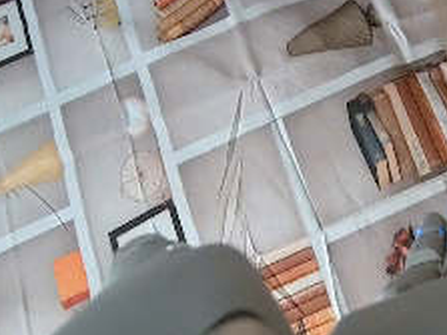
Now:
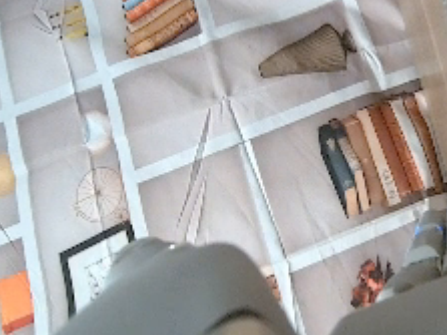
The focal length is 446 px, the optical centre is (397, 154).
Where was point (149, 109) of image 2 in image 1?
[183, 92]
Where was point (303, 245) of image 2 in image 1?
[338, 217]
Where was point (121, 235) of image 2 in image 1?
[165, 214]
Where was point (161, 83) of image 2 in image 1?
[193, 66]
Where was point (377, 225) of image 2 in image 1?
[409, 195]
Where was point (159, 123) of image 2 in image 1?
[194, 105]
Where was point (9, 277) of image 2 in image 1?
[64, 257]
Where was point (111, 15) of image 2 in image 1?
[141, 2]
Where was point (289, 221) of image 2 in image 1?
[323, 195]
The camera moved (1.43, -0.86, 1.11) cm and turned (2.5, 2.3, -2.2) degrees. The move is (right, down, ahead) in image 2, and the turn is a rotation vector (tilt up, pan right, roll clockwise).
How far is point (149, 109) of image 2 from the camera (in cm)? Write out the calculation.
Match in image 1: (183, 92)
Lens distortion: small, but non-square pixels can throw off triangulation
Estimated depth ≈ 61.7 cm
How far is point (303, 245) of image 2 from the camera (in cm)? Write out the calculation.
Match in image 1: (338, 217)
Lens distortion: small, but non-square pixels can throw off triangulation
Estimated depth ≈ 55.7 cm
